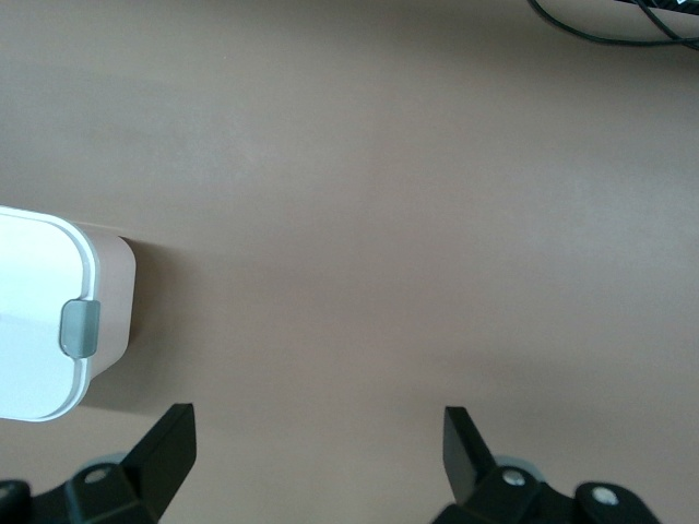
camera to the surface at (230, 428) distance pls
Round it.
62 cm
What depth would a depth sensor at the camera report for the surface at (426, 333)? Round it.
60 cm
Check: the surface at (631, 50) nearer than 99 cm to camera?
Yes
Judge whether the surface at (632, 203) lies more than 30 cm away from the camera.
Yes
depth from camera for the surface at (477, 50)
Round it.
57 cm
